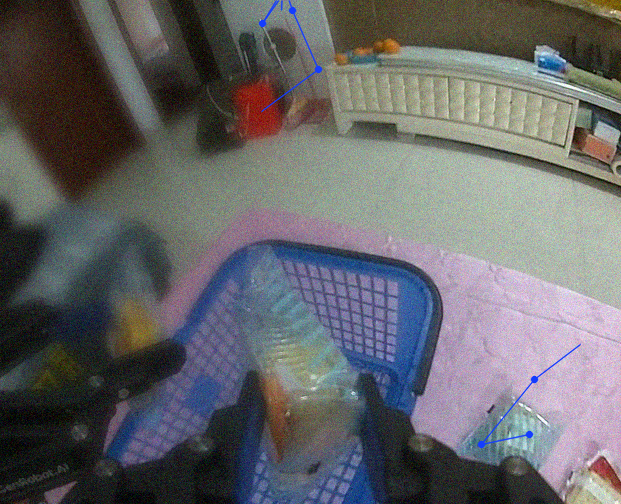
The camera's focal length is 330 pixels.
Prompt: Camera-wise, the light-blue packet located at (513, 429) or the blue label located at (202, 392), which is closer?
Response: The light-blue packet.

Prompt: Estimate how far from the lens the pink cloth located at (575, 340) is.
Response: Approximately 26.5 cm.

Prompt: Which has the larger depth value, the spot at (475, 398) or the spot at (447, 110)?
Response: The spot at (447, 110).

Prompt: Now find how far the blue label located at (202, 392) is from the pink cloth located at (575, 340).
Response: Approximately 39.0 cm.

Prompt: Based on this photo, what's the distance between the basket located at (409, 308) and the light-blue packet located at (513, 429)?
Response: Approximately 13.6 cm.

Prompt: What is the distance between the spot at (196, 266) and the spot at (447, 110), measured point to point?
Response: Approximately 125.7 cm.

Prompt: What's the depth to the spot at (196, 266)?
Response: Approximately 47.7 cm.

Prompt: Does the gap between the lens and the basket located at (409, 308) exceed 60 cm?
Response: No.

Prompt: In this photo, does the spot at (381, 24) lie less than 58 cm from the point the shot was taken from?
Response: No.

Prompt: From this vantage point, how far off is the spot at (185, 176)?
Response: Approximately 174.3 cm.

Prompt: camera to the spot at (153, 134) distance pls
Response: Approximately 258.2 cm.

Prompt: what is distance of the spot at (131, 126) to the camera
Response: Approximately 234.7 cm.

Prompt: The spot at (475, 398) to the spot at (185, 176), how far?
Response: Approximately 181.1 cm.

